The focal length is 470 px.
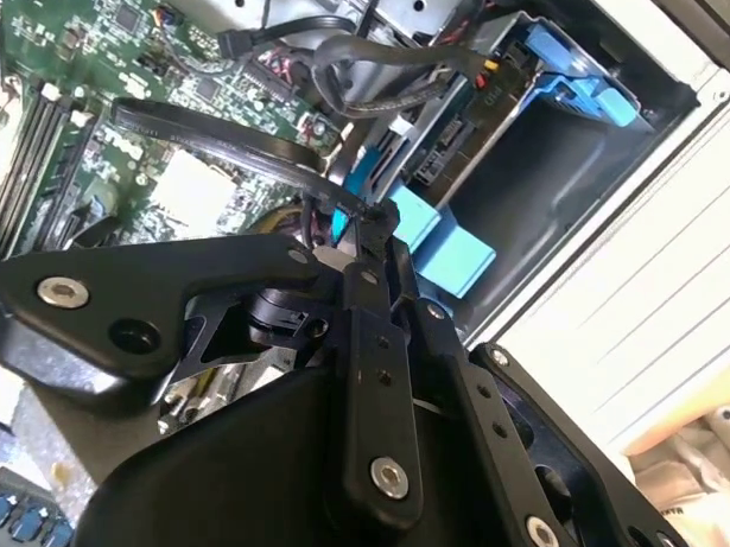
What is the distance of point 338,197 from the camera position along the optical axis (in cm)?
15.5

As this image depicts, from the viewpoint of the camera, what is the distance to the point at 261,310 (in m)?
0.104

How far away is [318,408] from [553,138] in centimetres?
22.0

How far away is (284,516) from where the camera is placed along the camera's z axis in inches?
2.38

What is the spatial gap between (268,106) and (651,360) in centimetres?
37.3

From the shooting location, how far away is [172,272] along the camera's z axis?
0.084 meters

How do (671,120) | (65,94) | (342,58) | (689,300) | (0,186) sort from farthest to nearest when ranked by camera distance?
(689,300), (0,186), (65,94), (671,120), (342,58)

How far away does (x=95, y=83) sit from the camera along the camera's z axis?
0.292m

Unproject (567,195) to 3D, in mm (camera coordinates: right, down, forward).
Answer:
(91, -35, 210)

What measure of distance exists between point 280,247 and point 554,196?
155 mm

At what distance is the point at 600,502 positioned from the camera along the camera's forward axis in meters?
0.083

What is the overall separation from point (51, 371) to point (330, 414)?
0.041 m

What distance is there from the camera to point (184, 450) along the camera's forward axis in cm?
6.2

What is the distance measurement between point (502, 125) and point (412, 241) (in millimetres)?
56

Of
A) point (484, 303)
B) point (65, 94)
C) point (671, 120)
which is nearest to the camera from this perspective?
point (671, 120)

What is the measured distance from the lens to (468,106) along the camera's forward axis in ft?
0.563

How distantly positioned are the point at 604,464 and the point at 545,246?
4.86 inches

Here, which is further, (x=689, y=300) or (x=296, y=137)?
(x=689, y=300)

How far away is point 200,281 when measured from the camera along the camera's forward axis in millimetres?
85

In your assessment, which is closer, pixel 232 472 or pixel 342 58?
pixel 232 472

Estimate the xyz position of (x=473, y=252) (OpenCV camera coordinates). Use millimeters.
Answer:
(45, -9, 195)

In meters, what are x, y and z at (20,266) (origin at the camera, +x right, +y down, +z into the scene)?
(-0.051, -0.001, 0.068)

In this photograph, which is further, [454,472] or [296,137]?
[296,137]
